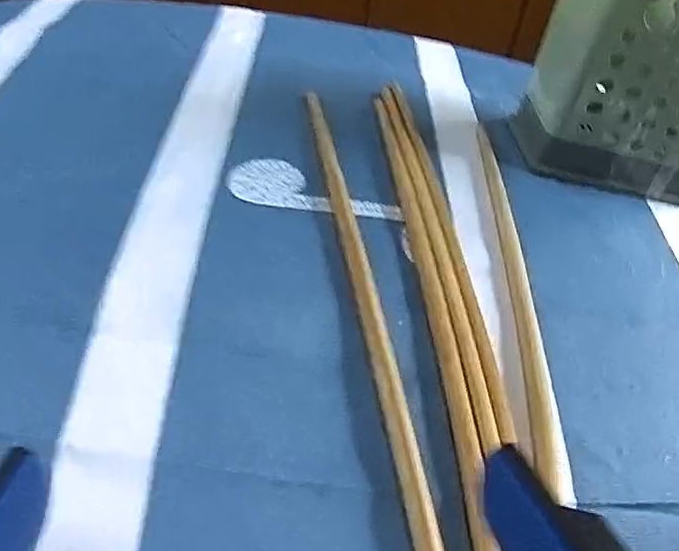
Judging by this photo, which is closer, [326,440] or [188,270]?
[326,440]

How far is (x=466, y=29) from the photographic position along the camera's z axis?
141.9cm

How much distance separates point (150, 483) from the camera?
158 mm

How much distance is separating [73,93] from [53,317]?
153mm

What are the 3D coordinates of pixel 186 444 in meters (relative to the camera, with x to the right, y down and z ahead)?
(-0.044, 0.049, 0.169)

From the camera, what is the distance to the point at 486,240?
0.27 m

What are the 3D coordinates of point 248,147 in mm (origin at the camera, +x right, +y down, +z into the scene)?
(-42, -60, 278)

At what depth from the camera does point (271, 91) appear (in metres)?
0.32

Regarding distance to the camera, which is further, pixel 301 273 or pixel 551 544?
pixel 301 273

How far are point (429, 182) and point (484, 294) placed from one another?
0.215 feet

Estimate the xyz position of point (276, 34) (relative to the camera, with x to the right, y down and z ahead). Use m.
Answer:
(-0.038, -0.155, 0.372)

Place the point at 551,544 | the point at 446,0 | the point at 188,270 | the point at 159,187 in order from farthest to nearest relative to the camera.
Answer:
the point at 446,0 → the point at 159,187 → the point at 188,270 → the point at 551,544

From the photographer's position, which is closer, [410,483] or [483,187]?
[410,483]

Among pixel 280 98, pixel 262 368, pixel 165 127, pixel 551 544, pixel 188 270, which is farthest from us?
pixel 280 98

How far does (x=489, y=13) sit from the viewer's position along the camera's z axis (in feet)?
4.56

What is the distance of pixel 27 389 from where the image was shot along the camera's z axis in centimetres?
16.8

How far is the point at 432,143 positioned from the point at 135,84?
160 millimetres

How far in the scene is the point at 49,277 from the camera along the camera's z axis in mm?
201

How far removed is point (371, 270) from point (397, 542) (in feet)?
0.35

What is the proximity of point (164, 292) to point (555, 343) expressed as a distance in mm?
149

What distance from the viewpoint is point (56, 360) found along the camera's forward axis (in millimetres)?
178

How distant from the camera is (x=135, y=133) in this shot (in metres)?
0.27

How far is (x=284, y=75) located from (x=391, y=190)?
0.359 ft
